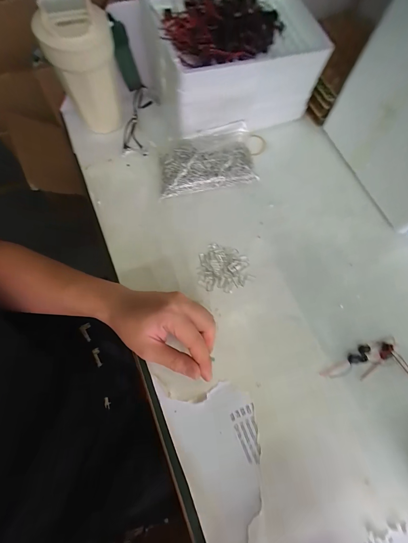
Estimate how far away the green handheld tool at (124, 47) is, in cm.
38.6
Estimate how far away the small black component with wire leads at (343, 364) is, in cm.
33.3
